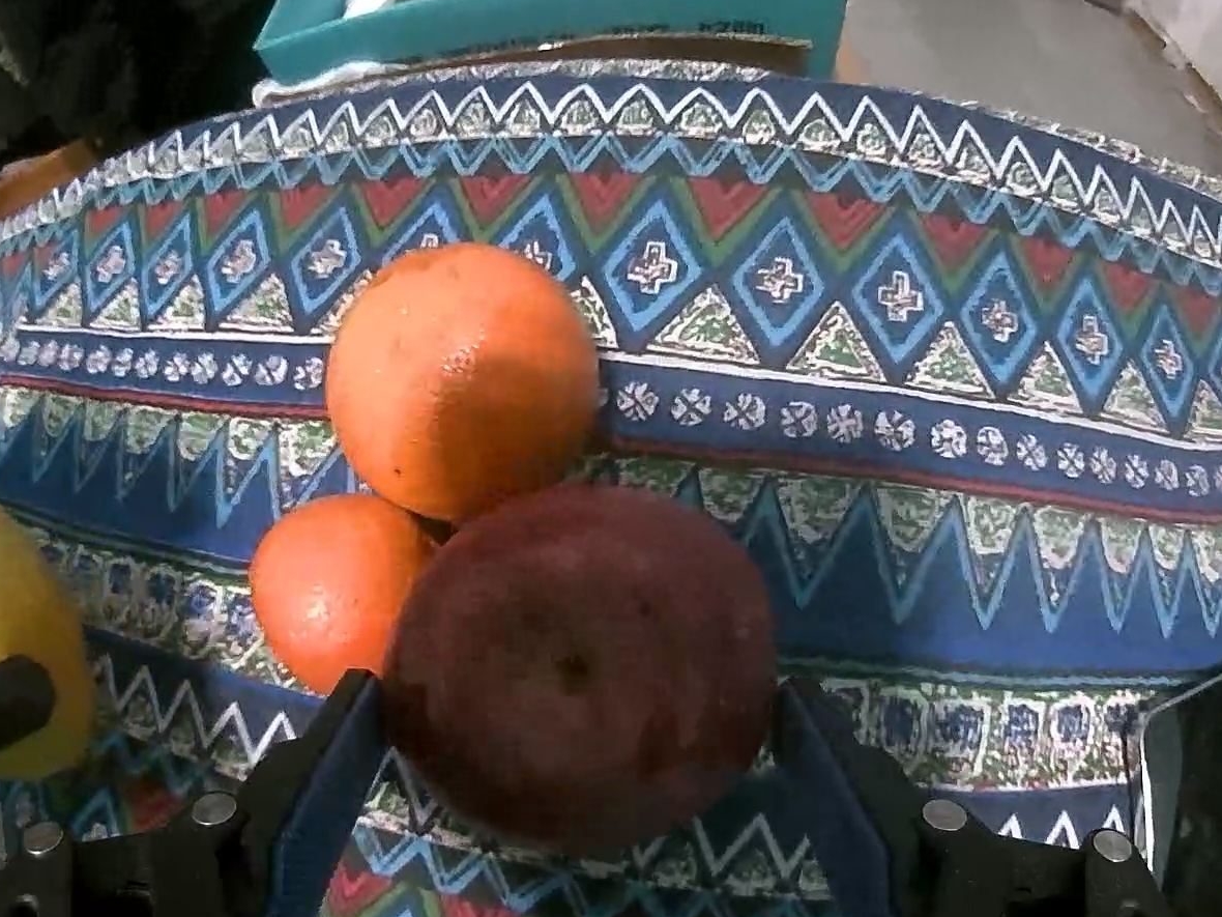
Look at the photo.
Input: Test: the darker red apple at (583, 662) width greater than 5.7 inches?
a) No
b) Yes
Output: a
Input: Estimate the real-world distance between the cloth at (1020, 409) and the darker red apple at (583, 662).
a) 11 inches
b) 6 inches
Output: b
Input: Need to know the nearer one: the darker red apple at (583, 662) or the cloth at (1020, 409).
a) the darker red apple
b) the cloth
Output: a
